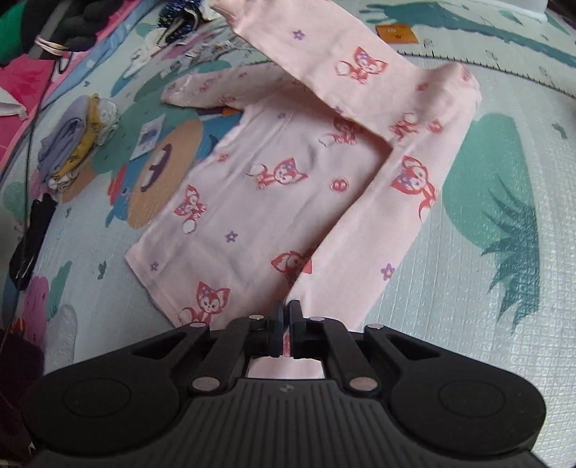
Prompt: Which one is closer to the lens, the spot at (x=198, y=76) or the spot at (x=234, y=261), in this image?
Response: The spot at (x=234, y=261)

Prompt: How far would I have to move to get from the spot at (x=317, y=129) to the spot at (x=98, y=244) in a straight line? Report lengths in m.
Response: 0.33 m

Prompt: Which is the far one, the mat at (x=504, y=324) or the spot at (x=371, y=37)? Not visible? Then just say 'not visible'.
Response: The spot at (x=371, y=37)

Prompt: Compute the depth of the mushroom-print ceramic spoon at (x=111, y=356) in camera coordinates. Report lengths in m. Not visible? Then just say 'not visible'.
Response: not visible

